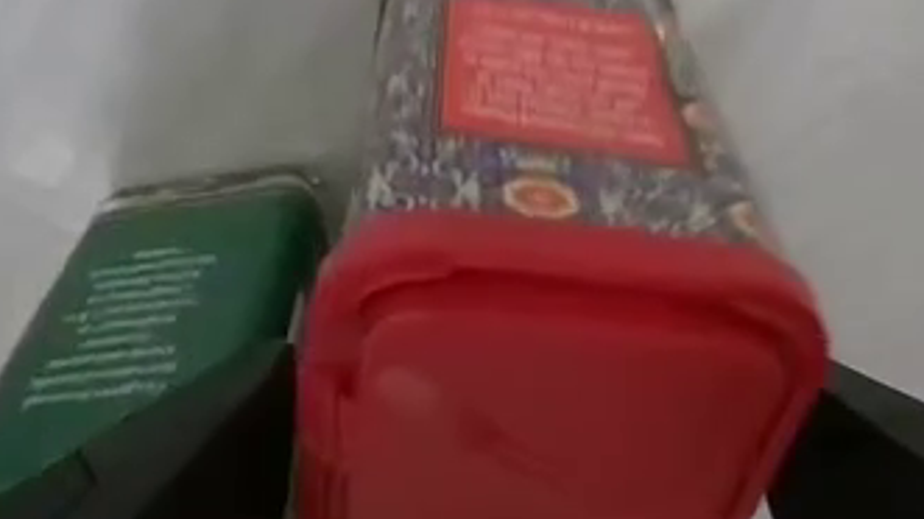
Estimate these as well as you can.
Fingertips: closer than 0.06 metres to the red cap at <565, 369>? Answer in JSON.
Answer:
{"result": true}
